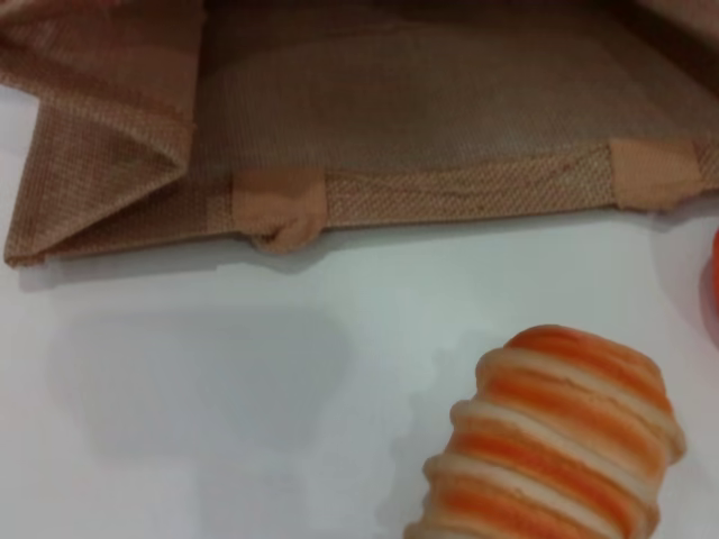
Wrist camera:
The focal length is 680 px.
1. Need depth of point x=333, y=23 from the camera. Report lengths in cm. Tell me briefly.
Along the camera's viewing axis, point x=333, y=23 is 32.7 centimetres out.
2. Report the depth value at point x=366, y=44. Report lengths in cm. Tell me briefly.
Along the camera's viewing axis, point x=366, y=44 is 31.9 centimetres out.
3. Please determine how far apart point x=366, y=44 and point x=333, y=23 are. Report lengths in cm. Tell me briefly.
A string stretched from point x=366, y=44 to point x=333, y=23 would measure 2.2 centimetres.
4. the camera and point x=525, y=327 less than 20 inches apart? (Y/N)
Y
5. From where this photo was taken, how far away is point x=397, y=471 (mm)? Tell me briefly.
Seen from the camera, point x=397, y=471 lies at a depth of 212 millimetres.
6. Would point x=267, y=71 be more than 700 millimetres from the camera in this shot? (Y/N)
N
